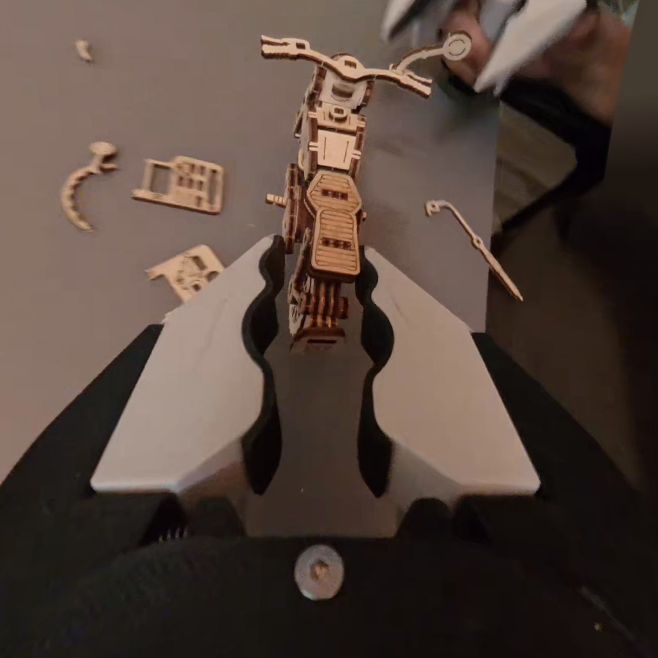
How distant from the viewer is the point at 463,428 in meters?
0.075

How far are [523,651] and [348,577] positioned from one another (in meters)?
0.019

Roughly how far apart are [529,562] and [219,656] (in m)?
0.039

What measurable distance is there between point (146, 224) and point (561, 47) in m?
0.281

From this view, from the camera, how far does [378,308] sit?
4.03 inches

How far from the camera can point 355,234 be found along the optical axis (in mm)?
129

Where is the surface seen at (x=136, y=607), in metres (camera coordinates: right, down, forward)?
(-0.022, 0.031, 0.050)

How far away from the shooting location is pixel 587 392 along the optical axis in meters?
0.227

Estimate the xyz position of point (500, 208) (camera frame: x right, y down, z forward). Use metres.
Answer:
(0.237, -0.171, 0.565)

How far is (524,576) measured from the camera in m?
0.053

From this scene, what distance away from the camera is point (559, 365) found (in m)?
0.240

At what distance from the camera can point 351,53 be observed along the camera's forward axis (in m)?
0.278

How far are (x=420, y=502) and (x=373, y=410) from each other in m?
0.018

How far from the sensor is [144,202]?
0.181m

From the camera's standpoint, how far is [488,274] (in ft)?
0.861

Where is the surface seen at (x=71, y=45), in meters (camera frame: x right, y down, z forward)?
(-0.125, -0.138, 0.189)

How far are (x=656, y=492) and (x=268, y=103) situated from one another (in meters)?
0.277

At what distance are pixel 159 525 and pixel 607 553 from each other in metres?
0.061
